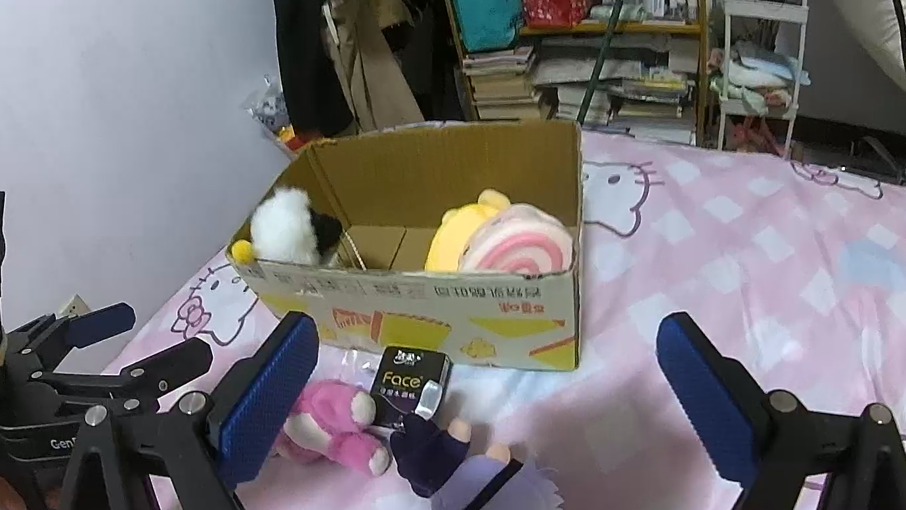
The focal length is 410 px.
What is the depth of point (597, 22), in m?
0.940
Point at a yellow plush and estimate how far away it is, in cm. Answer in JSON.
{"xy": [451, 241], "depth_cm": 29.5}
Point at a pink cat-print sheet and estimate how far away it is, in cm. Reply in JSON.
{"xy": [754, 265], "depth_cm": 28.2}
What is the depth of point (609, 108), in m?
1.098
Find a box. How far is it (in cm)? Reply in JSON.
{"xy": [389, 185], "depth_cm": 36.2}
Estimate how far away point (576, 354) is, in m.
0.241
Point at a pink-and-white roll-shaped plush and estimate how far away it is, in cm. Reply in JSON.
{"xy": [528, 241], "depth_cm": 22.9}
